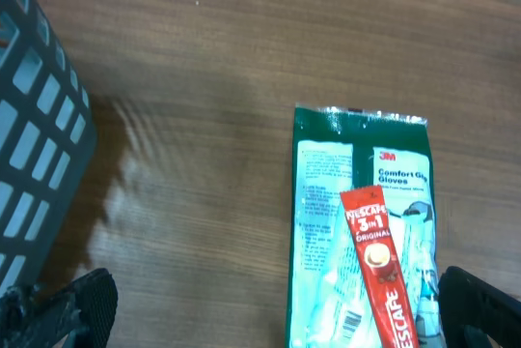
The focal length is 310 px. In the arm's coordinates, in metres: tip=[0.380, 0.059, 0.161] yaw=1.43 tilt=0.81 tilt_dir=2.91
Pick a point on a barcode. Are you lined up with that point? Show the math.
Barcode: pixel (352, 318)
Where the gripper would land if lowered vertically: (258, 288)
Offset right in the image ≈ 0.066 m
Offset up in the image ≈ -0.020 m
Image right, in the arm's axes = (cos(yaw), sin(yaw)) = (cos(1.43), sin(1.43)) = (0.140, 0.990)
Image up, in the arm's axes = (-sin(yaw), cos(yaw)) = (-0.990, 0.140)
Move = offset right × image right + offset up × image up = 0.066 × (0.140, 0.990) + (-0.020) × (-0.990, 0.140) = (0.029, 0.063) m
Target = tip + move = (0.380, 0.059) + (0.029, 0.063) = (0.409, 0.122) m
Length of the move = √(0.029² + 0.063²) = 0.069 m
Lined up (within 0.02 m)? 0.069 ≥ 0.02, so no
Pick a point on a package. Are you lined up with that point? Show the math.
Package: pixel (361, 149)
Where the gripper would land if lowered vertically: (258, 288)
Offset right in the image ≈ 0.092 m
Offset up in the image ≈ 0.123 m
Image right, in the arm's axes = (cos(yaw), sin(yaw)) = (cos(1.43), sin(1.43)) = (0.140, 0.990)
Image up, in the arm's axes = (-sin(yaw), cos(yaw)) = (-0.990, 0.140)
Move = offset right × image right + offset up × image up = 0.092 × (0.140, 0.990) + 0.123 × (-0.990, 0.140) = (-0.109, 0.108) m
Target = tip + move = (0.380, 0.059) + (-0.109, 0.108) = (0.271, 0.167) m
Length of the move = √((-0.109)² + 0.108²) = 0.153 m
Lined up (within 0.02 m)? 0.153 ≥ 0.02, so no
